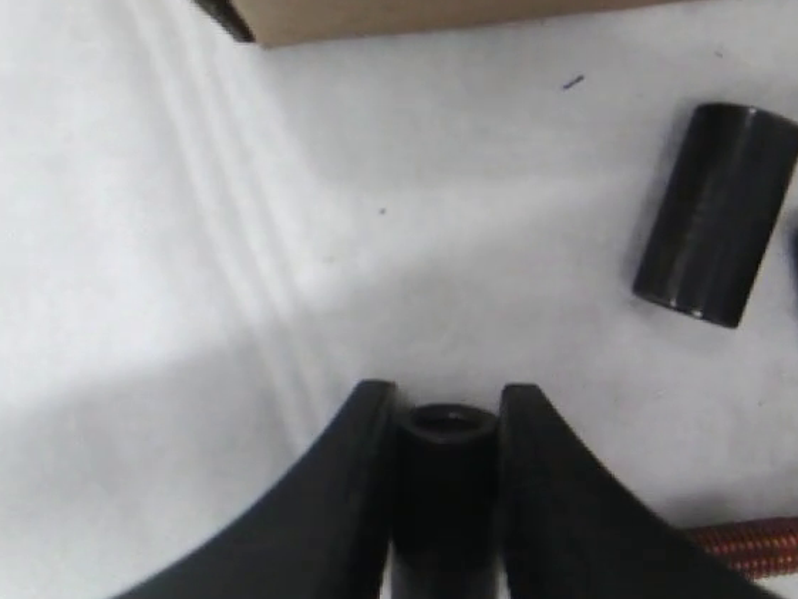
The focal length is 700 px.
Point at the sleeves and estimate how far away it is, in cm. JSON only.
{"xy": [721, 214], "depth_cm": 11.0}
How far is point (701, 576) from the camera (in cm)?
6.6
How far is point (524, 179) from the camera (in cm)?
12.0
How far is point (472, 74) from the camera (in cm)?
11.7
